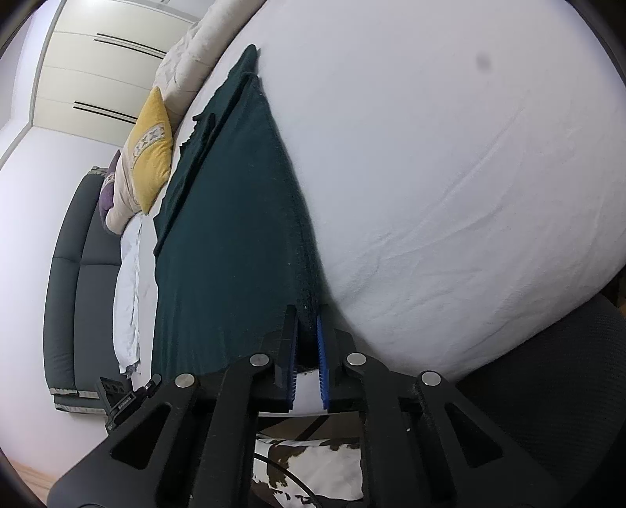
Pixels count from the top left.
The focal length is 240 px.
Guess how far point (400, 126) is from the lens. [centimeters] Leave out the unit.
12.6

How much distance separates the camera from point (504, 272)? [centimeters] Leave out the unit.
7.9

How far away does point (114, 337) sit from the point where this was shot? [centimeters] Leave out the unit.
106.3

